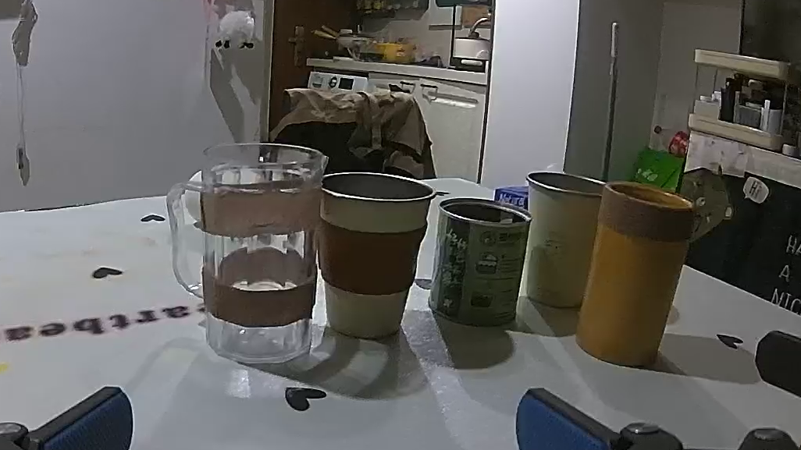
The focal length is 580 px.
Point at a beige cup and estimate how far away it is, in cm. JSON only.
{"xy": [371, 235], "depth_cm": 36.5}
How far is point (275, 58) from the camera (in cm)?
338.1
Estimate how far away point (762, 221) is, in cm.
126.4
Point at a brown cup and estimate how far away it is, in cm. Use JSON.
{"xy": [644, 225], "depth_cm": 33.3}
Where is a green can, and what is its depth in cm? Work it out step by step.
Position in the image: (479, 260)
Endpoints: (436, 256), (523, 268)
Span in the image = √((523 − 436)² + (268 − 256)²) = 88 px
Real span ≈ 6.6 cm
Depth = focal length × real span / span in the image = 580 × 6.6 / 88 = 43.5 cm
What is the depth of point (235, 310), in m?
0.346
